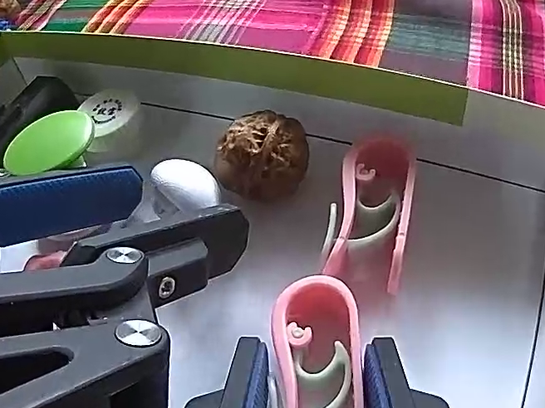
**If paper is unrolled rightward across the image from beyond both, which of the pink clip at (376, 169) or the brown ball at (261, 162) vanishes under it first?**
the brown ball

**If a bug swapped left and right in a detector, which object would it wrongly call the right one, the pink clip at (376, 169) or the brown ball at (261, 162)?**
the brown ball

